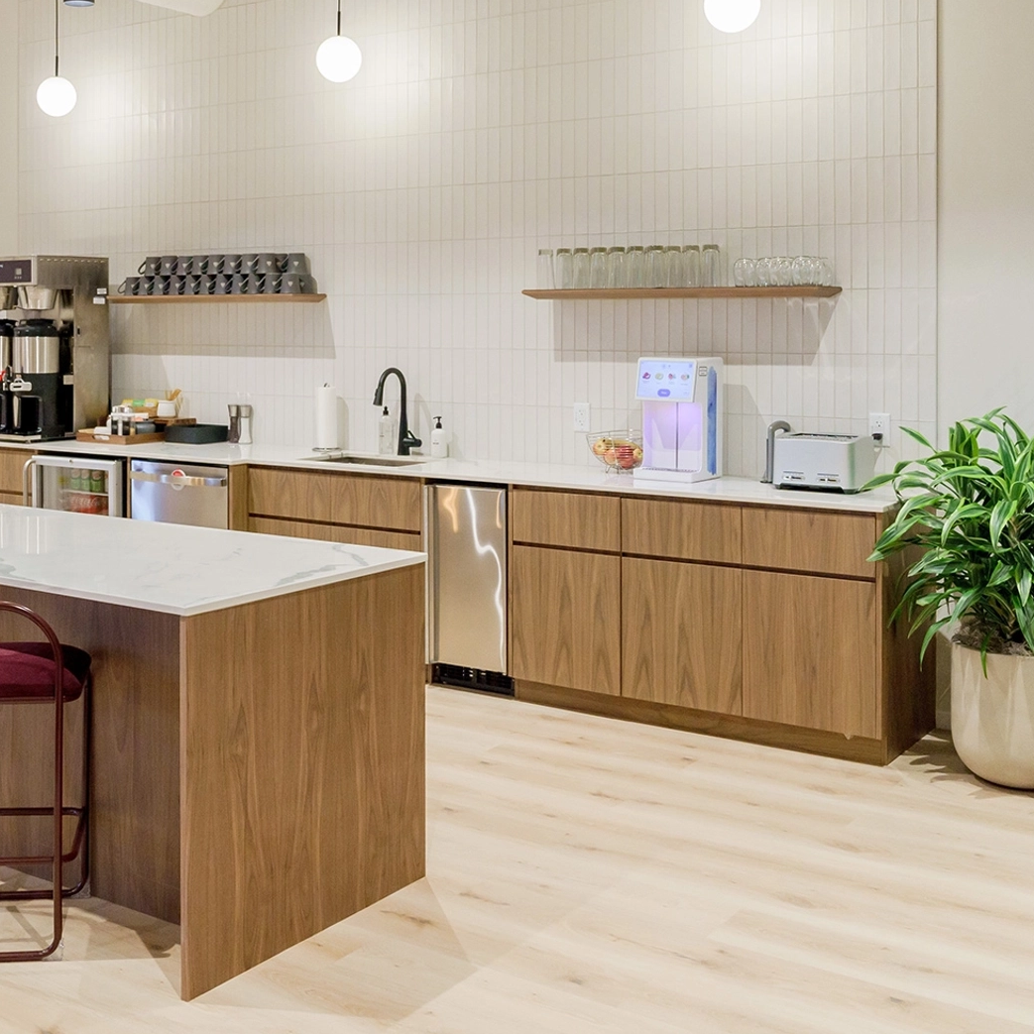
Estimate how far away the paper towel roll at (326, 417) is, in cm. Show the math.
Opposite edges: (327, 384), (328, 450)
True span ≈ 30.4 cm
Apparent span = √((328 - 327)² + (450 - 384)²) = 66 px
Focal length ≈ 1380 px
Depth = focal length · true span / apparent span = 1380 · 30.4 / 66 = 635.6 cm
